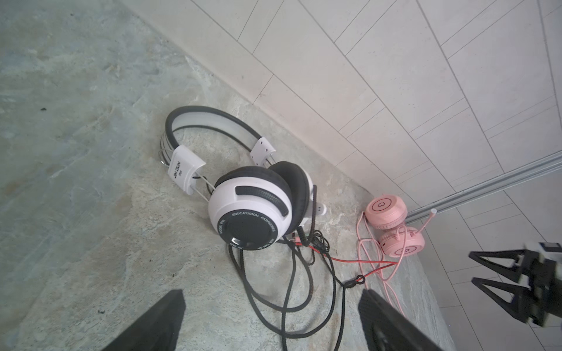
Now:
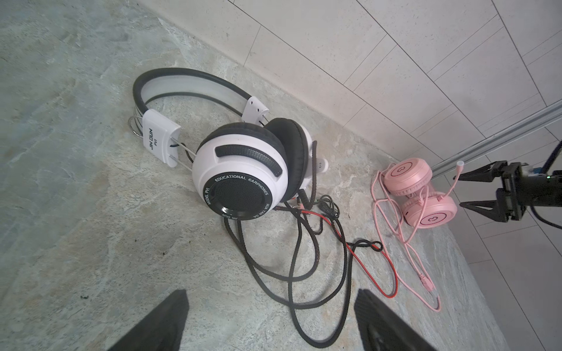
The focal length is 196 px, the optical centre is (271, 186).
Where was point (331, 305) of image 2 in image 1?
[317, 339]
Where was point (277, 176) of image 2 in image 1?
[284, 216]
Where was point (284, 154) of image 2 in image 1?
[290, 197]
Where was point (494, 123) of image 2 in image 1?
[462, 181]
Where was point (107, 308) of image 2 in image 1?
[120, 324]
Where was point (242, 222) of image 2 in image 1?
[244, 251]
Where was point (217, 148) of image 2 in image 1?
[237, 187]
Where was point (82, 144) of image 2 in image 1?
[112, 166]
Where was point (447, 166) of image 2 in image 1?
[423, 213]
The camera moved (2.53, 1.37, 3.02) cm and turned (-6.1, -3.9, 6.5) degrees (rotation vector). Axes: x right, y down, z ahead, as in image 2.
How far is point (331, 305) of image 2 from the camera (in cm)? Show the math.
In image 1: (317, 339)
Lens distortion: small, but non-square pixels can throw off triangulation
Estimated depth ~ 26.4 cm
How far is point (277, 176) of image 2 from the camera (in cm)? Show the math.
In image 1: (284, 216)
Lens distortion: small
Corrected for the turn = (284, 216) rotated by (6.1, 3.9, -6.5) degrees = (299, 193)
Disparity in x = 299 - 277 = 22 px
Pixels from centre = 299 - 271 = 28 px
Depth = (focal length * move right - pixels from centre * move ahead) / disparity = (196 * 2.53 - 28 * 3.02) / 22 = (495.88 - 84.56) / 22 = 411.32 / 22 = 18.7 cm
